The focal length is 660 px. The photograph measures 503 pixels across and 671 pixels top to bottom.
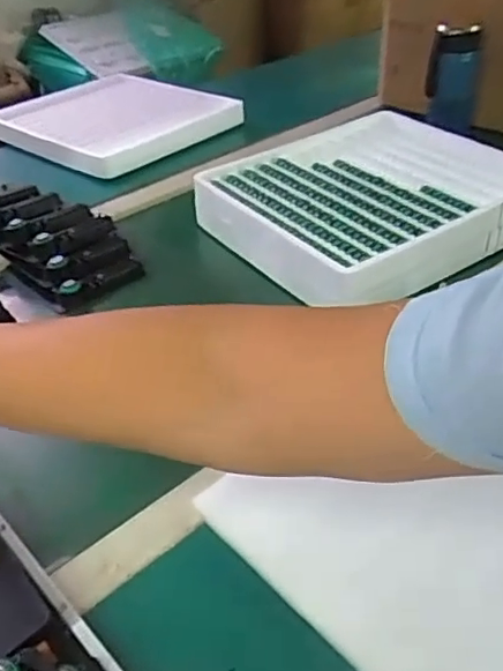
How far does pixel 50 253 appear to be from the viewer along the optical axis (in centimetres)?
71.4

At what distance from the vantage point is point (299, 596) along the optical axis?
1.357 feet

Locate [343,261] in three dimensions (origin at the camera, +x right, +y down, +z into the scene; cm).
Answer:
(9.0, -7.3, 65.2)

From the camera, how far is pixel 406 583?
402 millimetres

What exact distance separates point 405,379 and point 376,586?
0.198 m

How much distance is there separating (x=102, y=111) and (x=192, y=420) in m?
0.919

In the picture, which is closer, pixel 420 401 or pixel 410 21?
pixel 420 401

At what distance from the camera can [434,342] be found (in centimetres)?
25.7

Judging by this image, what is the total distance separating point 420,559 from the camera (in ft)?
1.334

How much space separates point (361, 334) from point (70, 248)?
0.500m

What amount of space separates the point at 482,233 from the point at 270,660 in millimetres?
497

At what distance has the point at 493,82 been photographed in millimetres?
953

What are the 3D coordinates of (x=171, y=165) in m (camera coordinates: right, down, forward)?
(-0.118, -0.249, 0.966)

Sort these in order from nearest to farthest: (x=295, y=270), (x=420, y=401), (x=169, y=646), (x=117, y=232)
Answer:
(x=420, y=401)
(x=169, y=646)
(x=295, y=270)
(x=117, y=232)

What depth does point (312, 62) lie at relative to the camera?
53.87 inches

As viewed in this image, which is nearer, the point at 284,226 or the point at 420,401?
the point at 420,401

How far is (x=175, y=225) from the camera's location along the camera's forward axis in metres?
0.828

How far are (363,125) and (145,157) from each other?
1.025 ft

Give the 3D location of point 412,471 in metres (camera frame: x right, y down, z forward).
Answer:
(0.072, 0.061, 0.298)

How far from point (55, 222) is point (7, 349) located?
1.374 ft

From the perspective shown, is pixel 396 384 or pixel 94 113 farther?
pixel 94 113

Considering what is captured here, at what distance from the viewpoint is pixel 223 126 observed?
3.397 ft

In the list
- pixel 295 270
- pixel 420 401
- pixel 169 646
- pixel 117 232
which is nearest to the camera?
pixel 420 401
